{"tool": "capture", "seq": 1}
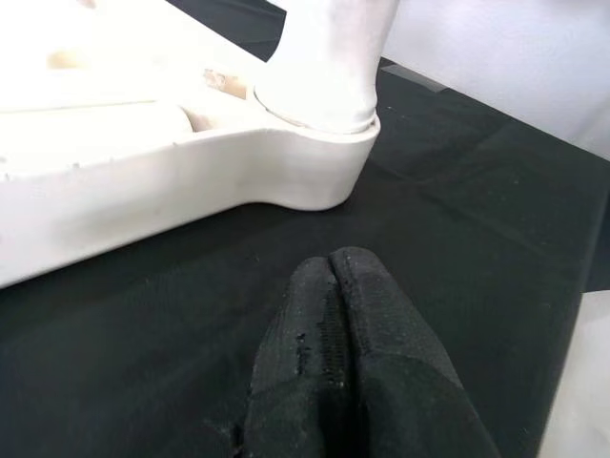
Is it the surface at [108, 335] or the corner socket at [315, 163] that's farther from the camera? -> corner socket at [315, 163]
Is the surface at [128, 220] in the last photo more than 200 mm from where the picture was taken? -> No.
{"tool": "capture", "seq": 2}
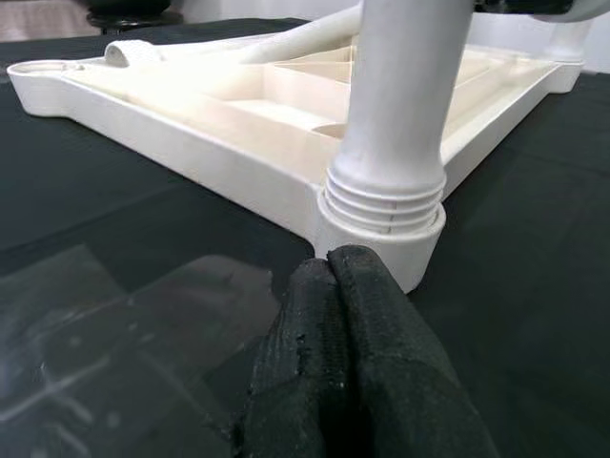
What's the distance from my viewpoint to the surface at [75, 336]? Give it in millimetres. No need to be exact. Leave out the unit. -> 137
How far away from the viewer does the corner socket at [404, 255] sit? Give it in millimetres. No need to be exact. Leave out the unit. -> 142
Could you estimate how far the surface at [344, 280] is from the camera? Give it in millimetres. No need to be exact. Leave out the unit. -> 78
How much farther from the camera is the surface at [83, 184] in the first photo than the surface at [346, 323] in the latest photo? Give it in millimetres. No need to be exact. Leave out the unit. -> 54
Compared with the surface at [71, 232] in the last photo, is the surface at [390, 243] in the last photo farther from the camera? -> No.
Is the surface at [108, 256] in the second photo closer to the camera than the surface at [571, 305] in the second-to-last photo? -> Yes.
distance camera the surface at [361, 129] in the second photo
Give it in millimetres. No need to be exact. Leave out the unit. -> 125
